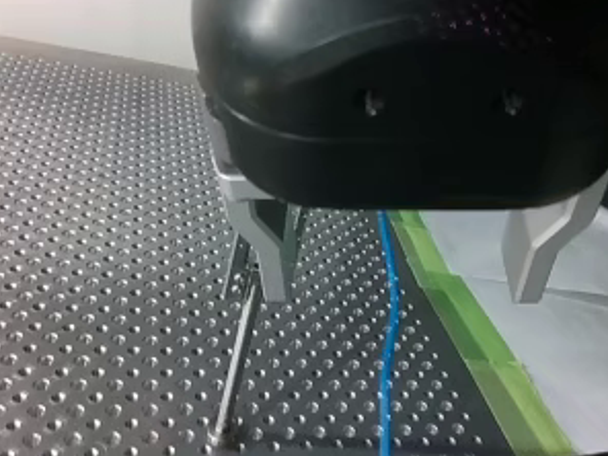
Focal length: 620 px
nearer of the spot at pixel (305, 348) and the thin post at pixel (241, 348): the thin post at pixel (241, 348)
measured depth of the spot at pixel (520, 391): 0.461m
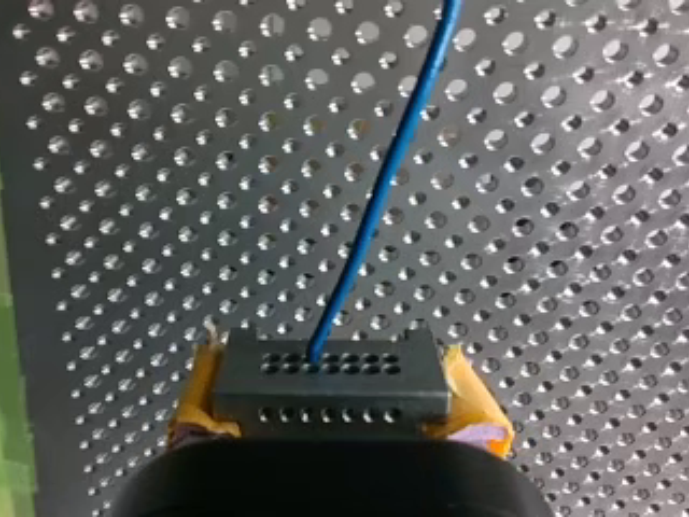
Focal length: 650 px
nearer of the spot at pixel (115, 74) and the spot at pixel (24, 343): the spot at pixel (115, 74)
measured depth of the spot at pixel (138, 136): 0.300m
